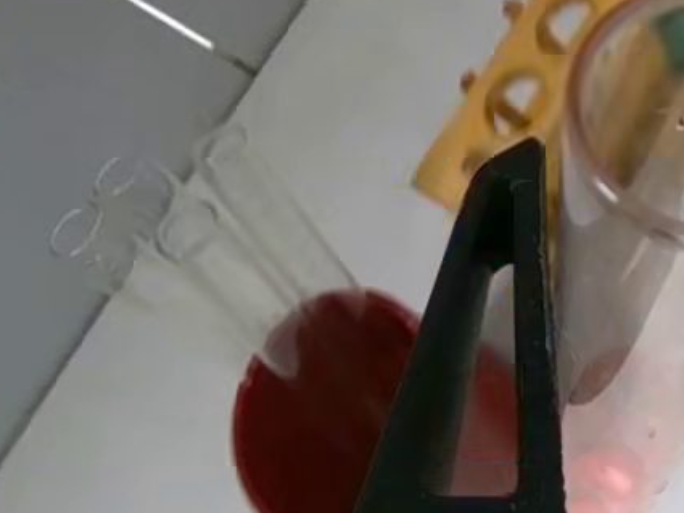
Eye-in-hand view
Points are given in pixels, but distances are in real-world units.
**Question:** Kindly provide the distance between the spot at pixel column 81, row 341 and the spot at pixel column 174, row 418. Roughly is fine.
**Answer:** 79 mm

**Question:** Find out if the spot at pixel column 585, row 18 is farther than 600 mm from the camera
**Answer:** no

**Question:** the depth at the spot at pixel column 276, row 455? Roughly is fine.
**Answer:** 364 mm

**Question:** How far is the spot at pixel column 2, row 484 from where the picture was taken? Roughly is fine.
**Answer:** 562 mm

